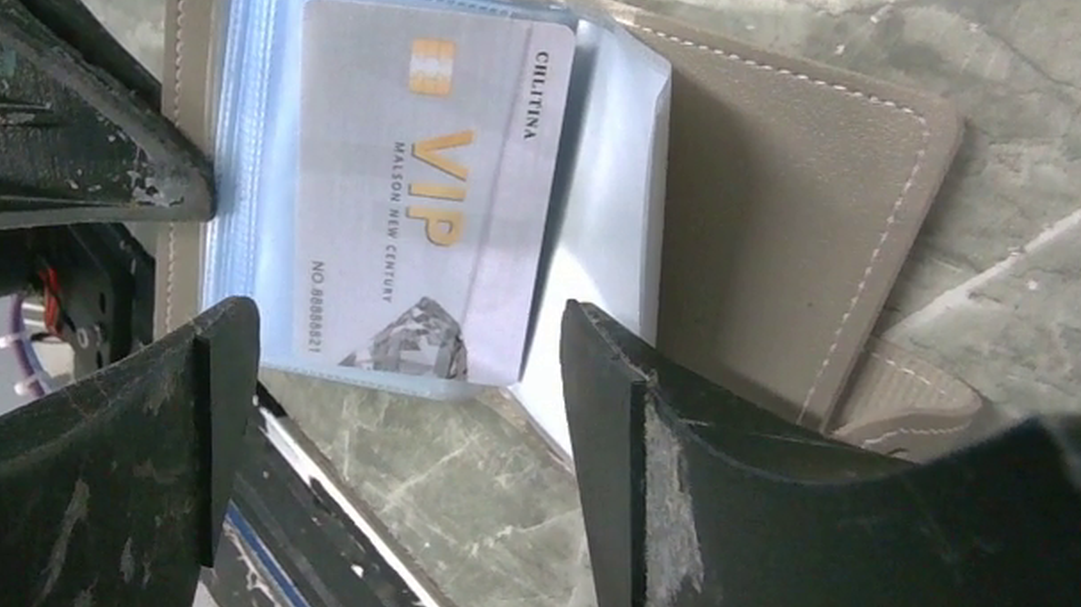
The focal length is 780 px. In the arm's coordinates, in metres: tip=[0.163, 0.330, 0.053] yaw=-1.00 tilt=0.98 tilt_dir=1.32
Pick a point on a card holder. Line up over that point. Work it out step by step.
Card holder: pixel (809, 155)
Going straight down, the gripper lands at: (501, 290)
Error right in the picture ≈ 0.055 m
Error up in the picture ≈ 0.032 m
Picture right, in the arm's axes = (cos(yaw), sin(yaw)) = (cos(-1.00), sin(-1.00)) = (0.540, -0.841)
Picture up, in the arm's axes = (-sin(yaw), cos(yaw)) = (0.841, 0.540)
Move = error right * picture right + error up * picture up = 0.055 * (0.540, -0.841) + 0.032 * (0.841, 0.540) = (0.057, -0.029) m
New position = tip + move = (0.163, 0.330) + (0.057, -0.029) = (0.220, 0.301) m
Distance to move = sqrt(0.057^2 + (-0.029)^2) = 0.064 m
Lined up before moving (within 0.02 m)? 0.064 >= 0.02, so no
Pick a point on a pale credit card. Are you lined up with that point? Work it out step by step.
Pale credit card: pixel (431, 118)
Going straight down, the gripper lands at: (501, 290)
Error right in the picture ≈ -0.005 m
Error up in the picture ≈ 0.037 m
Picture right, in the arm's axes = (cos(yaw), sin(yaw)) = (cos(-1.00), sin(-1.00)) = (0.540, -0.841)
Picture up, in the arm's axes = (-sin(yaw), cos(yaw)) = (0.841, 0.540)
Move = error right * picture right + error up * picture up = -0.005 * (0.540, -0.841) + 0.037 * (0.841, 0.540) = (0.028, 0.024) m
New position = tip + move = (0.163, 0.330) + (0.028, 0.024) = (0.191, 0.354) m
Distance to move = sqrt(0.028^2 + 0.024^2) = 0.037 m
Lined up (within 0.02 m)? 0.037 >= 0.02, so no
